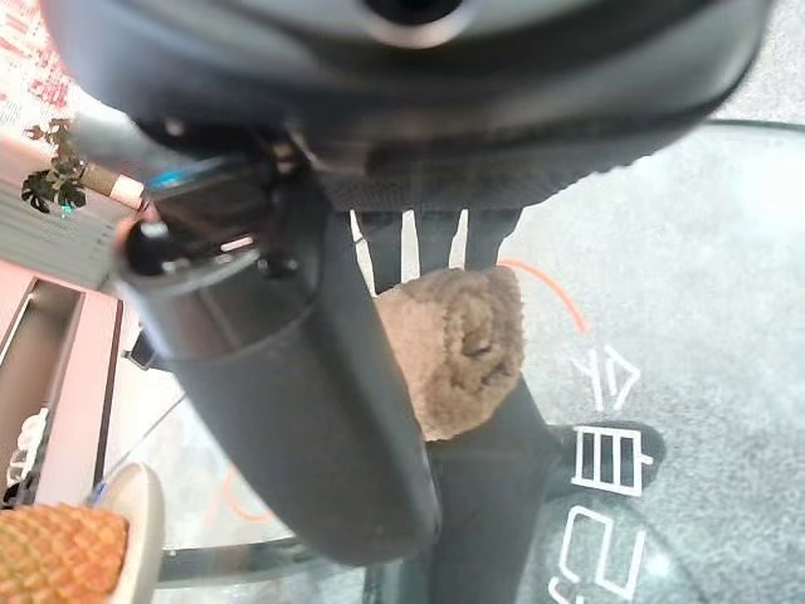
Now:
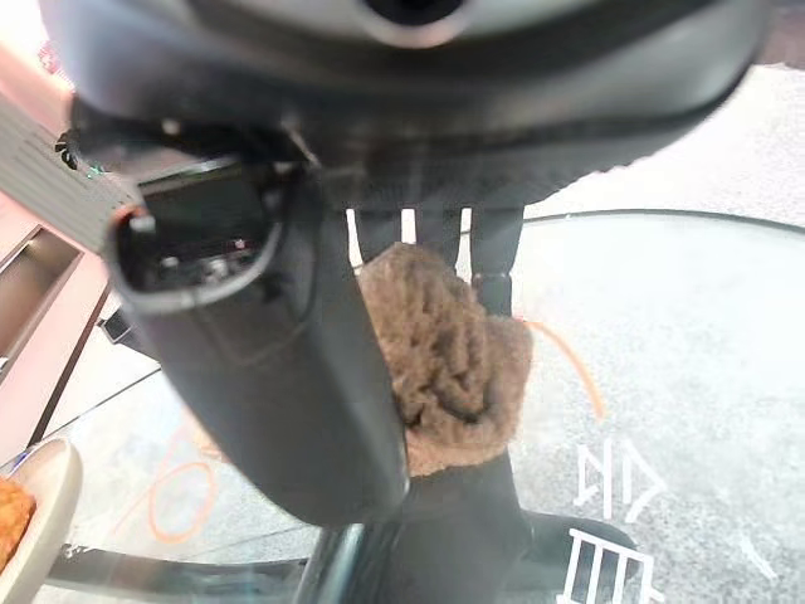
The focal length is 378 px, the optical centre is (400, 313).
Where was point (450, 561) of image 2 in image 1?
[490, 475]
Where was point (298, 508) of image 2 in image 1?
on the gripper
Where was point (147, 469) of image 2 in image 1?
[215, 469]
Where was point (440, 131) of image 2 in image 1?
on the gripper
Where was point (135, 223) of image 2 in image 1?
on the gripper
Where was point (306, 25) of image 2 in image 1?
on the gripper
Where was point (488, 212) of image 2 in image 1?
on the gripper
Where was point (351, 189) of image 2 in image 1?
on the gripper
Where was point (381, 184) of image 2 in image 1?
on the gripper
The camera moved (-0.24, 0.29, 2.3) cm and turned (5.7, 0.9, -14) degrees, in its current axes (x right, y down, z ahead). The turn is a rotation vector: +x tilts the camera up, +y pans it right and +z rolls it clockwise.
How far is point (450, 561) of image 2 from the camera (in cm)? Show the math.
Same point in image 1: (490, 475)
Lens distortion: small
Without the rotation = (490, 475) rotated by (-5.7, -0.9, 14) degrees = (440, 538)
Shift in y = 538 − 561 = -23 px
Pixels from centre = 538 − 313 = 225 px
Depth = (focal length × move down − pixels from centre × move ahead) ÷ shift = (378 × 0.29 − 225 × 2.3) ÷ (-23) = (109.62 − 517.5) ÷ (-23) = -407.88 ÷ (-23) = 17.7 cm
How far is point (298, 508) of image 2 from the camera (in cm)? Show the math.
Same point in image 1: it moves with the camera, so can't triangulate
Depth by eye ≈ 8.2 cm
